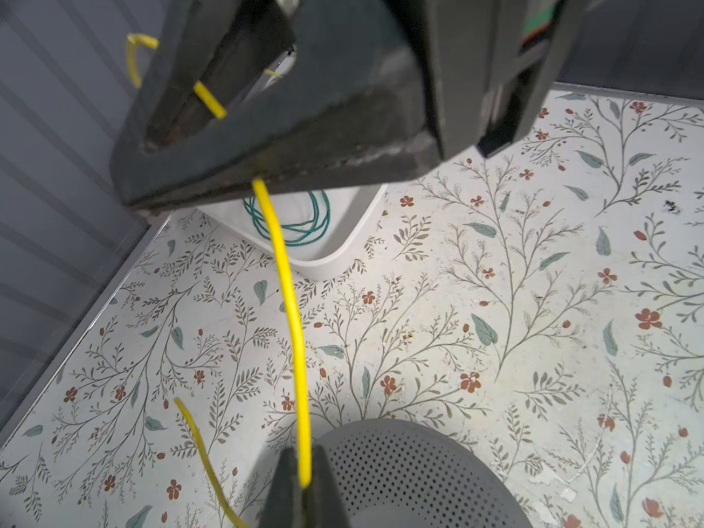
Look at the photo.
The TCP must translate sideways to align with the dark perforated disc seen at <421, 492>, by 9 cm to the right.
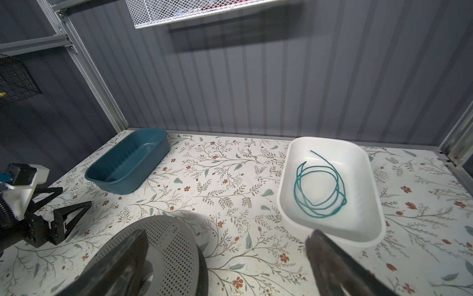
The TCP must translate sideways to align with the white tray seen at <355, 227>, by 24 cm to the right.
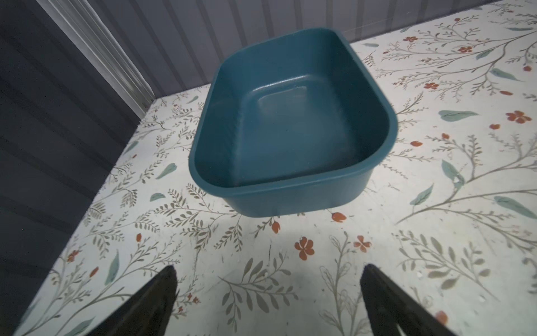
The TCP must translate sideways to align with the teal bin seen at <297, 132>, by 4 cm to the right.
